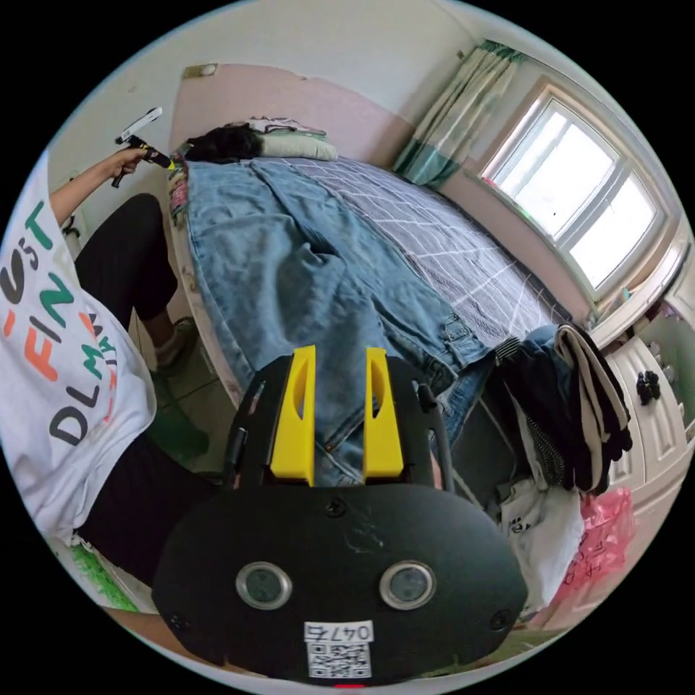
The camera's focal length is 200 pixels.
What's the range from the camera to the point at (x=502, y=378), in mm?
Approximately 339 mm.
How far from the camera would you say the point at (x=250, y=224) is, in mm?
324 mm.
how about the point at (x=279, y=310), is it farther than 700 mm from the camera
Nope.
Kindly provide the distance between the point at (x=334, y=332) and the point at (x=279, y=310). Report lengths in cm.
Roughly 8.6 cm.
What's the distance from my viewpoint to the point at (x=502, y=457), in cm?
Maybe 30.8 cm.
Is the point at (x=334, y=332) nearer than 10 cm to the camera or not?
Nope.
